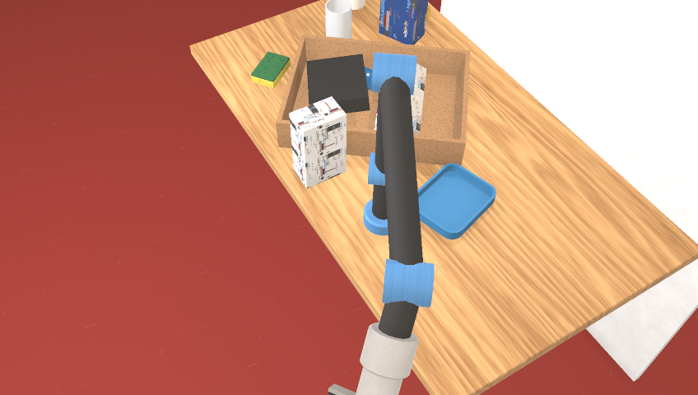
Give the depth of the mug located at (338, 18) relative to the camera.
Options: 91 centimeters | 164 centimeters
164 centimeters
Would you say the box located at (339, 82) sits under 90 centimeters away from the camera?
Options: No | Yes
No
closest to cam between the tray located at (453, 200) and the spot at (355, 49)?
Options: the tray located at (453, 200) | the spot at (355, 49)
the tray located at (453, 200)
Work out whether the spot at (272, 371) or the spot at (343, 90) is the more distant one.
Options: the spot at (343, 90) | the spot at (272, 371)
the spot at (272, 371)
